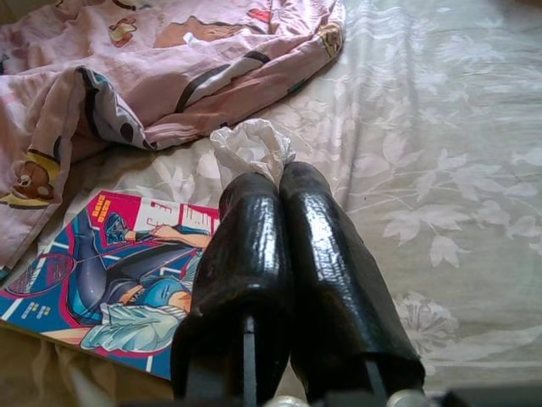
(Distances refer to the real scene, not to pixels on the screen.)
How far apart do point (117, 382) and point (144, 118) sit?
0.921 feet

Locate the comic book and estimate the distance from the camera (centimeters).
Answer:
(110, 271), 27.6 centimeters

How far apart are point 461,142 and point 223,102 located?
27.3 centimetres

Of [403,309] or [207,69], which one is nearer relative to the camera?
[403,309]

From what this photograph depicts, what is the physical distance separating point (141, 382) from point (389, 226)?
223 millimetres

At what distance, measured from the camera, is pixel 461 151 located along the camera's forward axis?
0.354m

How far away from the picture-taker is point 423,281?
0.257 meters

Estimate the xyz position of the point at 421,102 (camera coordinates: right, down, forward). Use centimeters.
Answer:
(18.6, -12.1, 42.2)

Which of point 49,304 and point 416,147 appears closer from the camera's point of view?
point 49,304

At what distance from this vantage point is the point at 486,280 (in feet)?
0.831

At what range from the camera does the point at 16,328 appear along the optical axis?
0.248 m

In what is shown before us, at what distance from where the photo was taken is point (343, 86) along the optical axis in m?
0.463

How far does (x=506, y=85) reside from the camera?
43.0cm

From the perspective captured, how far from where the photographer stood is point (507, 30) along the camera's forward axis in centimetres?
52.9

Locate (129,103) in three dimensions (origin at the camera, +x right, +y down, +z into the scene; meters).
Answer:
(-0.162, -0.110, 0.389)

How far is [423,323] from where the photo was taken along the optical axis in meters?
0.236

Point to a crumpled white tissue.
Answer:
(253, 143)

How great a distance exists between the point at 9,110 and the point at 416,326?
42.7 centimetres
